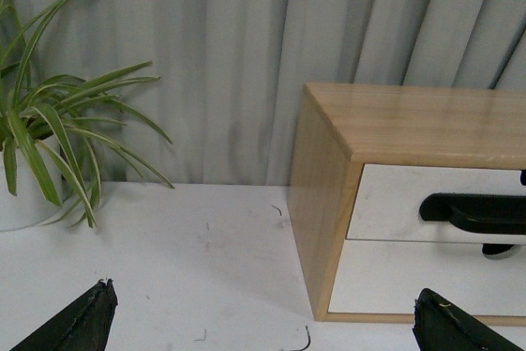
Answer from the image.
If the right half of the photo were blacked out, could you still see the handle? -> no
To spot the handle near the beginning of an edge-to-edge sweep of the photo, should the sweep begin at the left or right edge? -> right
